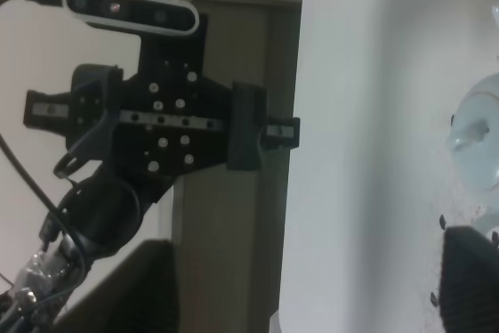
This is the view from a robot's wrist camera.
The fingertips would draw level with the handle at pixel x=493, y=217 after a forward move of 22.8 centimeters.
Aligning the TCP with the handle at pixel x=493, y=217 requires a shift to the right.
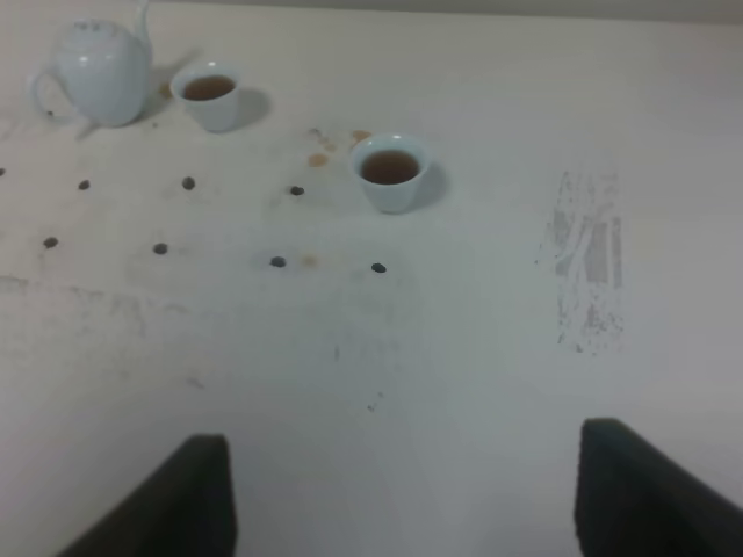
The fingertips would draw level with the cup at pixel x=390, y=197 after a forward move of 38.8 centimeters.
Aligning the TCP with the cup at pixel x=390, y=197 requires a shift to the right.
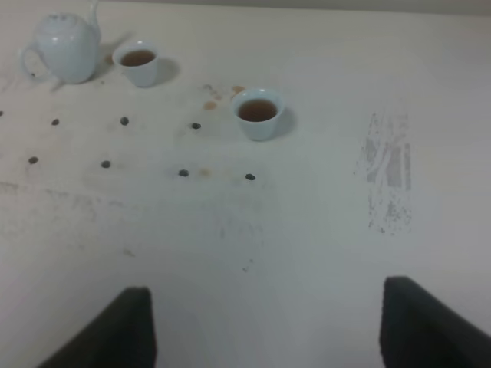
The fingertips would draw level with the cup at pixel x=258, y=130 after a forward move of 38.8 centimeters.
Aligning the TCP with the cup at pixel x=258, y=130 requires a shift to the right.
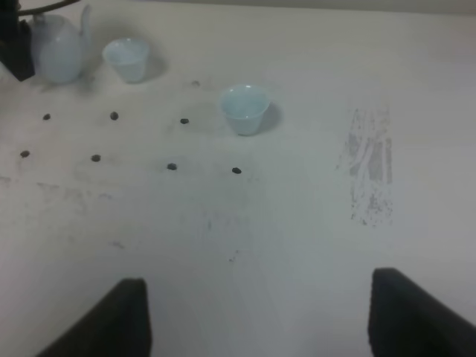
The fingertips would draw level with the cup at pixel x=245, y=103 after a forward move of 41.8 centimeters.
